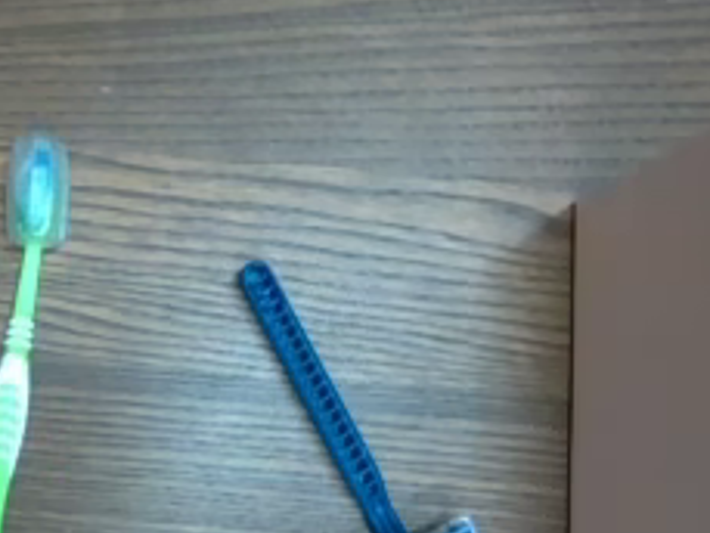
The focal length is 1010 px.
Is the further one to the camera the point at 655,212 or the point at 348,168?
the point at 348,168

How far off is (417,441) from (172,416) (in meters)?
0.082

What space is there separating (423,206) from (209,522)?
12.9cm

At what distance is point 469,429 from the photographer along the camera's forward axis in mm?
345

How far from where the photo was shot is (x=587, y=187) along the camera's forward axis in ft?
1.220

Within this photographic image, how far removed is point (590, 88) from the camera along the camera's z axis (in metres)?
0.379

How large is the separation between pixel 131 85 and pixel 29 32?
3.9 centimetres

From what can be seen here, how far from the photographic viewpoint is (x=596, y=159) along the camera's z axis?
375mm

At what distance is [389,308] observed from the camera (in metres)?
0.347

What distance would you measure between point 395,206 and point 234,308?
0.217 ft

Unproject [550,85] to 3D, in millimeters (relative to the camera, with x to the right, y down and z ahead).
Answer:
(66, -63, 376)

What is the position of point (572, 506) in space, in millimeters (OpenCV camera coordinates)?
(71, 80, 347)

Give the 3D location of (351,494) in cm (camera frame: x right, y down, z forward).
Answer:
(-0.2, 7.5, 33.0)

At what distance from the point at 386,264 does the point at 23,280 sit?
12.1 cm

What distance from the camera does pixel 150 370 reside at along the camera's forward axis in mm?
324

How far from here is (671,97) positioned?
0.386 meters

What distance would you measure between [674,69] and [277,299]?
168mm

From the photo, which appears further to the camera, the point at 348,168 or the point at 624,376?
the point at 348,168

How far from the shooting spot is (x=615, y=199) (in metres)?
0.336

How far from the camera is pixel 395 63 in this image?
364 millimetres
